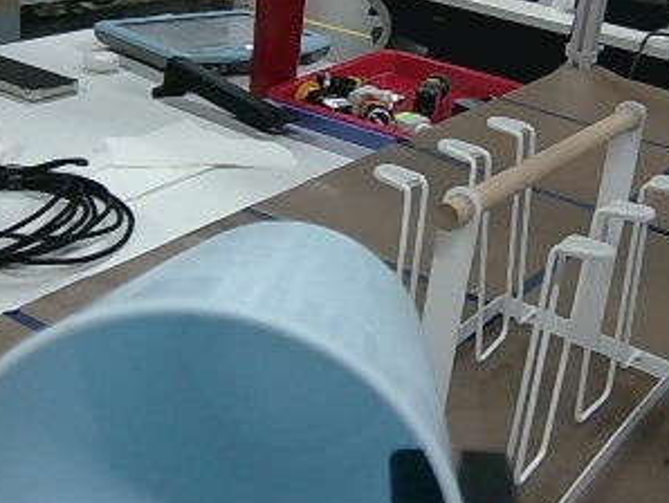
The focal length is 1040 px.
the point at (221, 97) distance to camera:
1296 millimeters
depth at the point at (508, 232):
859 millimeters
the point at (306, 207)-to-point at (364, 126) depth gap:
340 millimeters
